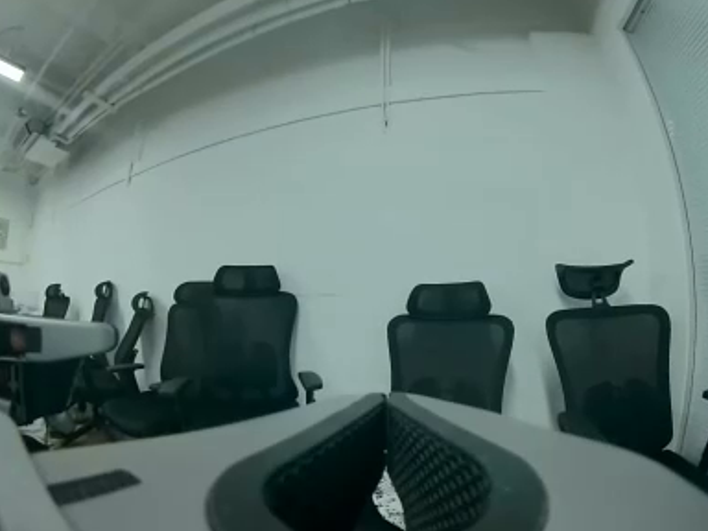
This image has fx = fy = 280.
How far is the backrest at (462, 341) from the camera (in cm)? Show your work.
Real size: about 50.6 cm
Endpoints: (387, 329), (509, 350)
Size in pixels = sqrt((509 - 387)^2 + (350 - 329)^2) = 124 px
Depth = focal length * real size / size in pixels = 280 * 50.6 / 124 = 114.3 cm
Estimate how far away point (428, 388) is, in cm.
101.1
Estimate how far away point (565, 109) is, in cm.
123.1
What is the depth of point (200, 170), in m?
1.70
